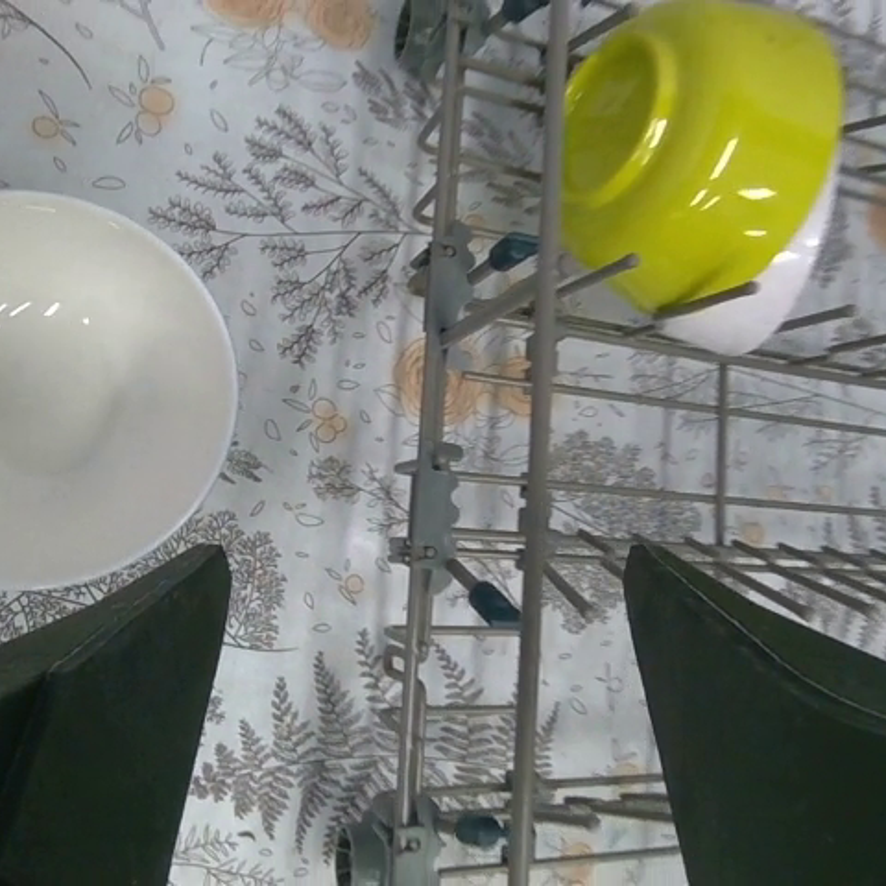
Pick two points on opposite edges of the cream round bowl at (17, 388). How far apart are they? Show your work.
Real span ≈ 11.6 cm
Edges: (12, 191), (12, 589)
Span in pixels = 589 - 191 = 398 px
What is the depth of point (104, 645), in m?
0.093
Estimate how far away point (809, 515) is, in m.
0.406
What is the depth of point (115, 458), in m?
0.268
